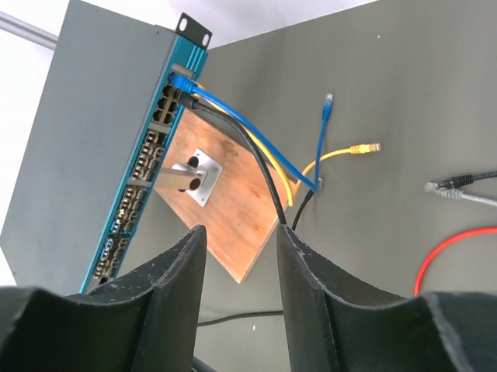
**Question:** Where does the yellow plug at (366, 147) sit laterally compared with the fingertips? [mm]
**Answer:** 184 millimeters right or so.

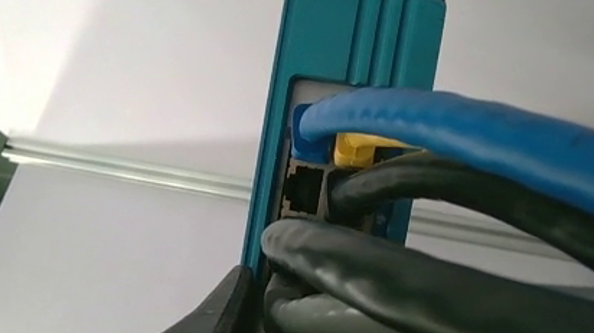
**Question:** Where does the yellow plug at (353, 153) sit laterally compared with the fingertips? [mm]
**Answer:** 15 millimeters right or so.

